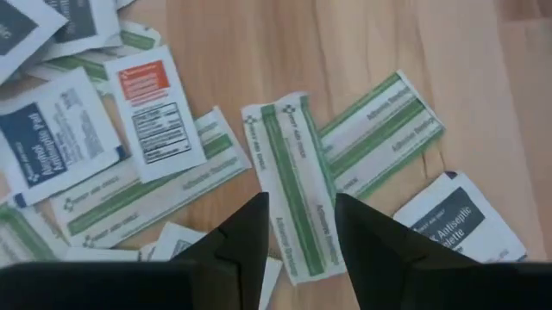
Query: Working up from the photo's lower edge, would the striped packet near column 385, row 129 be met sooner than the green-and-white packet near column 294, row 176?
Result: No
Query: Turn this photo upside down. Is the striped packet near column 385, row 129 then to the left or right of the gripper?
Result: Left
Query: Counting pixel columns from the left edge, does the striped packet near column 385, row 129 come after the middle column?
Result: Yes
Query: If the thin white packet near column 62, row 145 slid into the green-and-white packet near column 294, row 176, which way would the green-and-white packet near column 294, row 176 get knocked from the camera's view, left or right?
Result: Right
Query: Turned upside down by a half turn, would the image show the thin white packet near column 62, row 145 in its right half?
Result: Yes
